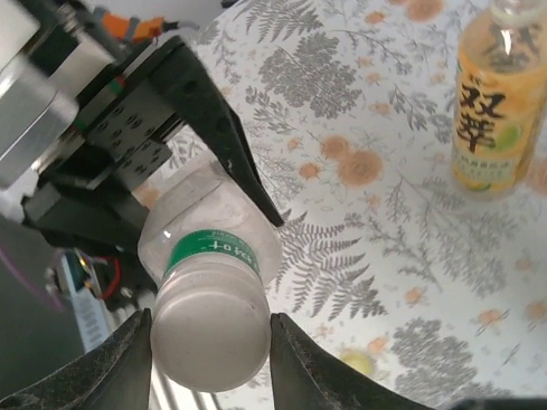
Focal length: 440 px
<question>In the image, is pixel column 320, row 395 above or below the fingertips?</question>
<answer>below</answer>
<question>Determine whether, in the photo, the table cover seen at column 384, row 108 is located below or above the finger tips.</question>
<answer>above</answer>
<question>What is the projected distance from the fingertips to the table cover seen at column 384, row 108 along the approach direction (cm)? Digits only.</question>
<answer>36.9</answer>
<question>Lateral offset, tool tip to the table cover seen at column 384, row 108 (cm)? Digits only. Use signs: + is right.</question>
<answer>18.6</answer>
